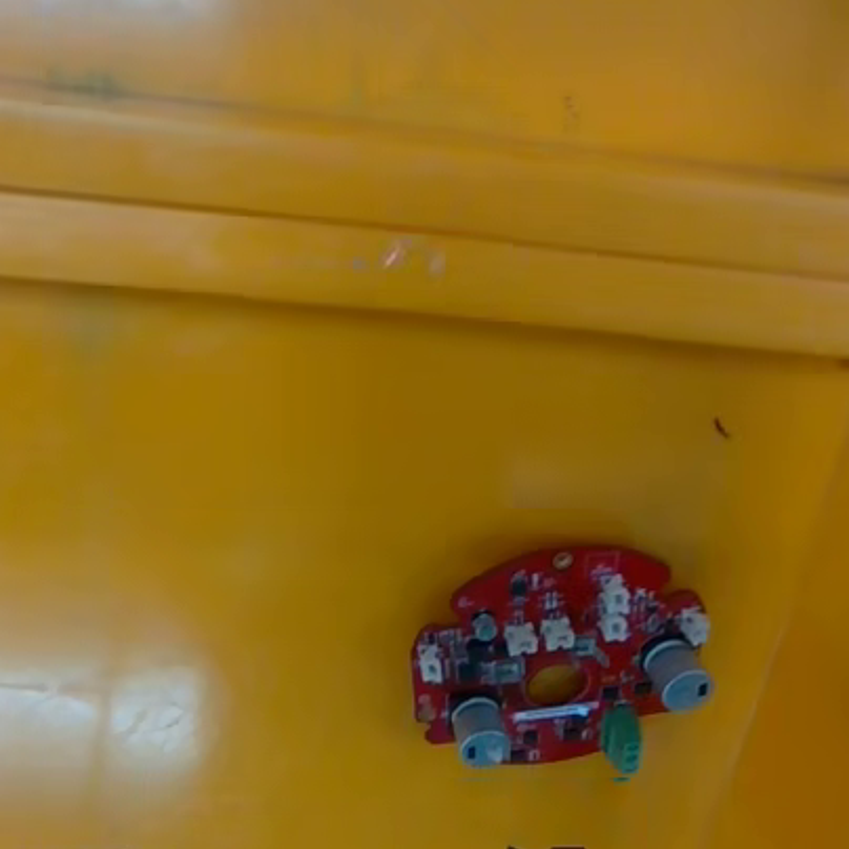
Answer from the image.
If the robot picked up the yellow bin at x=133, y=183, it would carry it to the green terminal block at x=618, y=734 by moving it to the right in the frame.
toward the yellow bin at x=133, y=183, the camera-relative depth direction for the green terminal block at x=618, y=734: closer
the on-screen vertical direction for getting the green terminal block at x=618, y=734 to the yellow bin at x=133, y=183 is up
